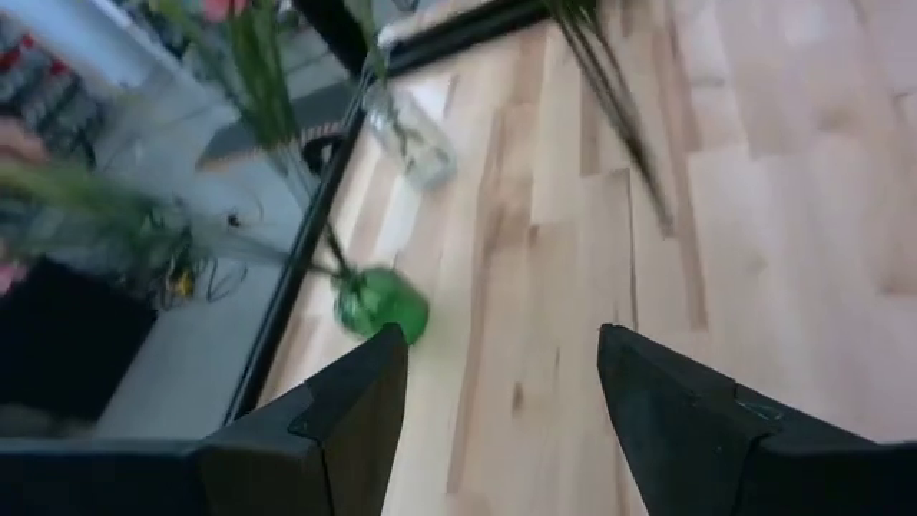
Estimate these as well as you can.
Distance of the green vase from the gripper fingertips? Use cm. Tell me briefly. roughly 28.3 cm
